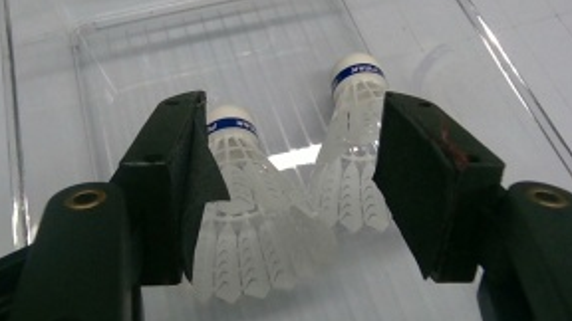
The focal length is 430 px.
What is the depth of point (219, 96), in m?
0.220
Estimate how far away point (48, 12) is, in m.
0.237
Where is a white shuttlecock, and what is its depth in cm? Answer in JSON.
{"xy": [350, 203], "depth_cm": 19.5}
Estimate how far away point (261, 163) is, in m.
0.185
